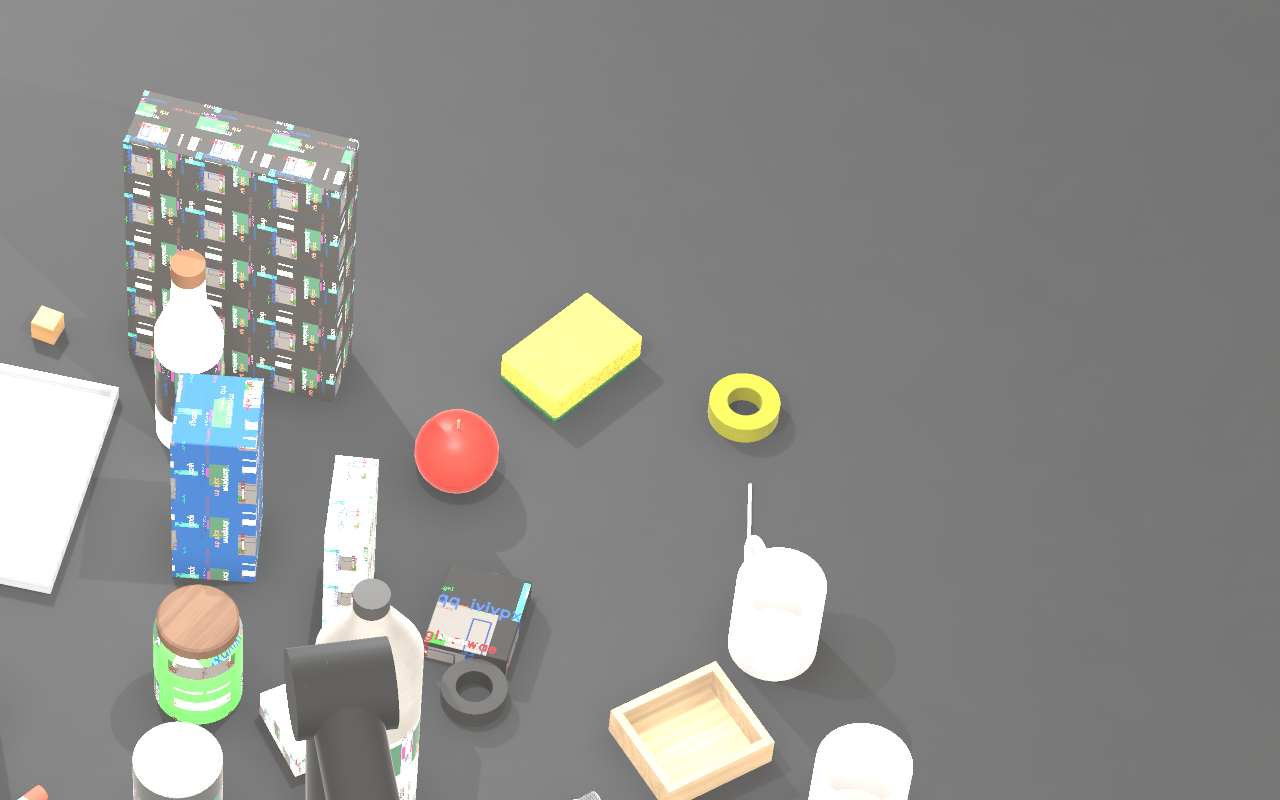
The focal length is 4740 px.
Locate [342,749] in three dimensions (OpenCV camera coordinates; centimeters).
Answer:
(-21.3, 25.1, 340.1)

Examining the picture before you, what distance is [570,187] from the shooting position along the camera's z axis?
4.433 m

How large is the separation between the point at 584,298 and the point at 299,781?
56.4cm

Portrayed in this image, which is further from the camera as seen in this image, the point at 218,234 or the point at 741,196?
the point at 741,196

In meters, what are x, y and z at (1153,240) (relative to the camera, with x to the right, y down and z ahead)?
(0.481, -0.149, 4.442)

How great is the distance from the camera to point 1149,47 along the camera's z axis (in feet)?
15.065

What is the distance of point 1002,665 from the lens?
13.561 ft

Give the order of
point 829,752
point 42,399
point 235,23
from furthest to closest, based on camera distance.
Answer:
point 235,23 → point 42,399 → point 829,752

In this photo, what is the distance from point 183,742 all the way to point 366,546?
22.8cm

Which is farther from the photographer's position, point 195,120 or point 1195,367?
point 1195,367

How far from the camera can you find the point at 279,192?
4.046m

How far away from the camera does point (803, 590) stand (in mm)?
4113

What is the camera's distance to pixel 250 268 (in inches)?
162.87

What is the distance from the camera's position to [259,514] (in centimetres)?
412.0

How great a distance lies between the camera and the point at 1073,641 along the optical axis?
4154mm

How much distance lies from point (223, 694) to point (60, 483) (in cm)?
29.1

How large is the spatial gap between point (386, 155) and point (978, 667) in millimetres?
770
